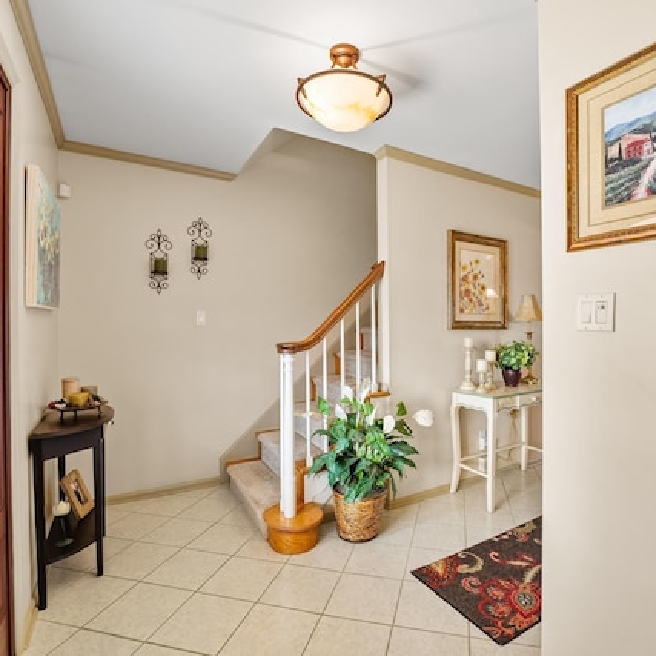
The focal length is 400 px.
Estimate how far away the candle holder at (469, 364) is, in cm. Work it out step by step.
Edges: (468, 337), (468, 390)
Real size ≈ 37.5 cm
Apparent size = 390 - 337 = 53 px
Depth = focal length * real size / apparent size = 400 * 37.5 / 53 = 283.0 cm
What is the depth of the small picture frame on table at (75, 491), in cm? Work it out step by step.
Edges: (65, 473), (88, 514)
Real size ≈ 23.9 cm
Apparent size = sqrt((88 - 65)^2 + (514 - 473)^2) = 47 px
Depth = focal length * real size / apparent size = 400 * 23.9 / 47 = 203.4 cm
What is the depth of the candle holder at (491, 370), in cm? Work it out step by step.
Edges: (490, 349), (490, 390)
Real size ≈ 29.0 cm
Apparent size = 390 - 349 = 41 px
Depth = focal length * real size / apparent size = 400 * 29.0 / 41 = 282.9 cm
